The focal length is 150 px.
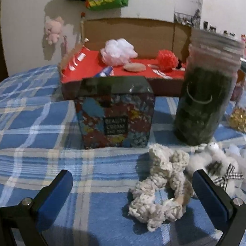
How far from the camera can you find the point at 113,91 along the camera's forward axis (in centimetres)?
11.5

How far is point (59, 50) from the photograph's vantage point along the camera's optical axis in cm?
116.2

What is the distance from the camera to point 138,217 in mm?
87

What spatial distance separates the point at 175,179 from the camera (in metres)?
0.11

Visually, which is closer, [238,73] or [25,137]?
[25,137]

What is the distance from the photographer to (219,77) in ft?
0.34

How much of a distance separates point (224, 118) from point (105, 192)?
21.7cm

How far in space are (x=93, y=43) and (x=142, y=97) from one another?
0.37 metres

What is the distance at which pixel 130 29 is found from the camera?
1.223 ft

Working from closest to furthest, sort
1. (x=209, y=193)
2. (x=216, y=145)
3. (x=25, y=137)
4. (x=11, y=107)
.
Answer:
(x=209, y=193)
(x=216, y=145)
(x=25, y=137)
(x=11, y=107)

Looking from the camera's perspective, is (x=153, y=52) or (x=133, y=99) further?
(x=153, y=52)

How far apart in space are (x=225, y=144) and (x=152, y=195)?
0.410ft

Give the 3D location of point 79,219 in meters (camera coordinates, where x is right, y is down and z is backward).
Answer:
(-0.035, 0.074, -0.091)

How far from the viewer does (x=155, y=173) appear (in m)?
0.11

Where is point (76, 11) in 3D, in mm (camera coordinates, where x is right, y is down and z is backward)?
(-421, -982, -947)

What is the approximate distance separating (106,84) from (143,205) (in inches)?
4.02

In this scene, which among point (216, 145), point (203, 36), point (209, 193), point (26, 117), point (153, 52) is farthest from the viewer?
point (153, 52)

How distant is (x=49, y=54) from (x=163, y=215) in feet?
4.97

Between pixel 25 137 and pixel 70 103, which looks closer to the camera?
pixel 25 137

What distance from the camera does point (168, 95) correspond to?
23.1cm

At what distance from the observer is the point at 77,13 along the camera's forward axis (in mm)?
960

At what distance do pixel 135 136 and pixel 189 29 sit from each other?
0.44 meters

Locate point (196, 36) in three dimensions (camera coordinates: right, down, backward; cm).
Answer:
(6.4, -7.9, -10.1)
